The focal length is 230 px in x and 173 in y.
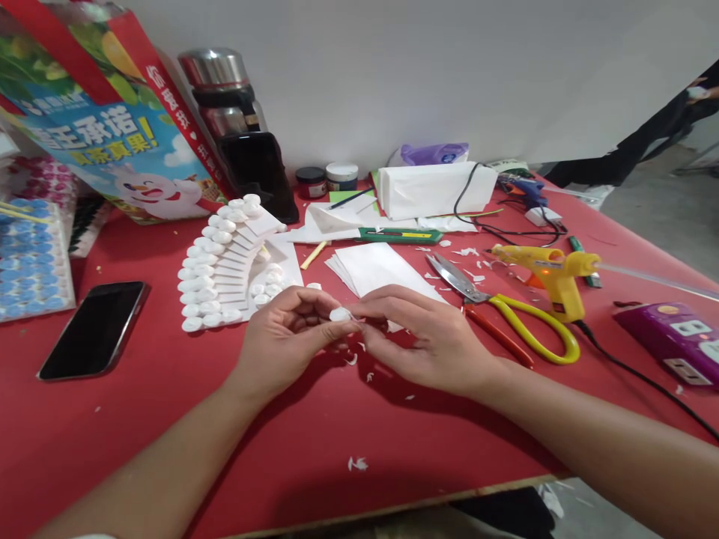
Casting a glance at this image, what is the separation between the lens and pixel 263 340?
17.9 cm

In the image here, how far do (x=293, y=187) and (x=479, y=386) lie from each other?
0.454 m

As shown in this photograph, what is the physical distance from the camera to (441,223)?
0.405 meters

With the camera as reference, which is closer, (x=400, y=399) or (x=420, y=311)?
(x=420, y=311)

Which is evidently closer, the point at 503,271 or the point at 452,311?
the point at 452,311

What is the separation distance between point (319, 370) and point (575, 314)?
0.942 ft

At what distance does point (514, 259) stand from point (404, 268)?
0.425 ft

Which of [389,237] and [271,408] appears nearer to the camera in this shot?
[271,408]

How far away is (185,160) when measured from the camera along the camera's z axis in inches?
11.09

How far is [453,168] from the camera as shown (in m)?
0.381

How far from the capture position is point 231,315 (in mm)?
256

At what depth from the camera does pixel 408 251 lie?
14.26 inches

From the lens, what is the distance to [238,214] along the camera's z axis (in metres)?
0.269

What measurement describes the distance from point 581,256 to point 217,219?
0.396m

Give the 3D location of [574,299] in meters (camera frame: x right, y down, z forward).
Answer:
(0.227, 0.042, 0.277)

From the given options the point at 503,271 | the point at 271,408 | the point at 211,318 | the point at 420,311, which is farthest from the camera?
the point at 503,271

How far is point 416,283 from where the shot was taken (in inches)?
12.44

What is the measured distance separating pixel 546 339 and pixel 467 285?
0.106m

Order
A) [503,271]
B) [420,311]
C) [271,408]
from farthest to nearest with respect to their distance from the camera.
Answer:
[503,271], [271,408], [420,311]

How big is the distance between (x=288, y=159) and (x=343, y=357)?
44.4cm

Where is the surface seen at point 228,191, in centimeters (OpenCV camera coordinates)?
(-21.9, -17.4, 36.5)

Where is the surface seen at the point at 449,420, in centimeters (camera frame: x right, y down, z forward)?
(7.9, 17.9, 21.8)

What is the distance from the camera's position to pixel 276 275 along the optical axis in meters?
0.295
